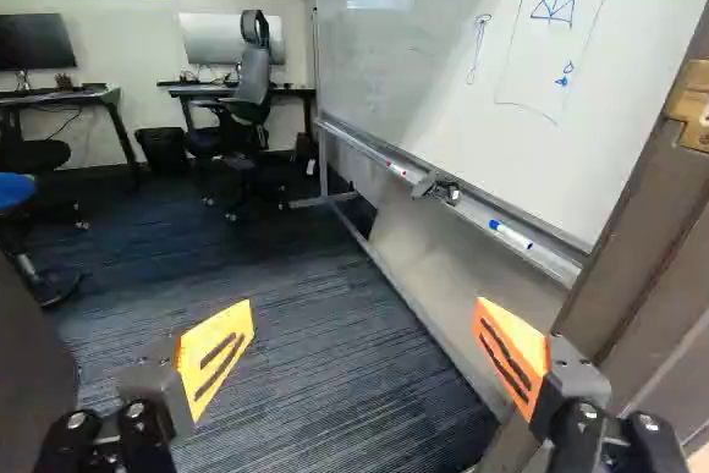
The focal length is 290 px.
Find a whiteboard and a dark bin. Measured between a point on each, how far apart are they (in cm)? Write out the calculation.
Whiteboard: pixel (514, 61), depth ≈ 62.4 cm
Dark bin: pixel (160, 143), depth ≈ 258.7 cm
Gap in the image plane ≈ 214.5 cm
Depth gap = 258.7 - 62.4 = 196.3 cm
Distance = √(gap in the image plane² + depth gap²) = √(214.5² + 196.3²) = 290.8 cm
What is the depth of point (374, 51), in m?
1.145
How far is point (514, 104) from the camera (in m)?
0.643
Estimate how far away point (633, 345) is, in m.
0.247
